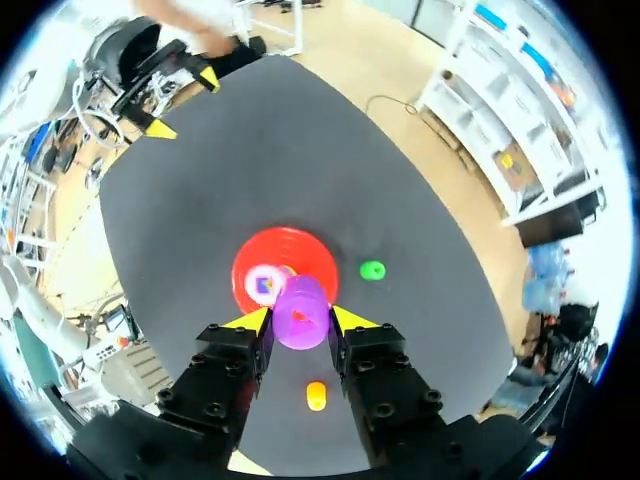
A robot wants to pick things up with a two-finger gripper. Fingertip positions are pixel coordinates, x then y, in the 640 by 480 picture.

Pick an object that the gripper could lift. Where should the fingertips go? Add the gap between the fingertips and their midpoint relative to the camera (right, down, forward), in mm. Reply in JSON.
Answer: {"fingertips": [[370, 255], [370, 285]], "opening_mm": 48, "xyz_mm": [99, 58, 323]}

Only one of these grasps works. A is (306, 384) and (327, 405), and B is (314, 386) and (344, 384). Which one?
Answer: A

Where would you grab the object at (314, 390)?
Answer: [[301, 395], [331, 393]]

